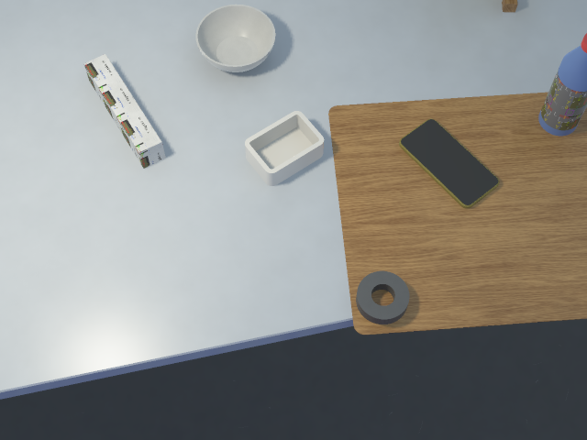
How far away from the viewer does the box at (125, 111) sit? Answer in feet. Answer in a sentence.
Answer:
The depth of the box at (125, 111) is 4ft.
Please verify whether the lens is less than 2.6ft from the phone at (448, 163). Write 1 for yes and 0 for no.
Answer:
0
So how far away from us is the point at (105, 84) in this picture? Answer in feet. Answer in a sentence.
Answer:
The camera is separated from the point at (105, 84) by 4ft.
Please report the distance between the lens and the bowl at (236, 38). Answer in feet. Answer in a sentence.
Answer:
The estimated depth of the bowl at (236, 38) from the camera is 5ft.
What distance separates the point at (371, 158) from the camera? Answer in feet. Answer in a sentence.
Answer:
From the viewpoint of this photo, the point at (371, 158) is 4ft away.
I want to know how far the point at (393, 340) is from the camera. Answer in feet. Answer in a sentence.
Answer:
The z-distance from the camera to the point at (393, 340) is 7ft.
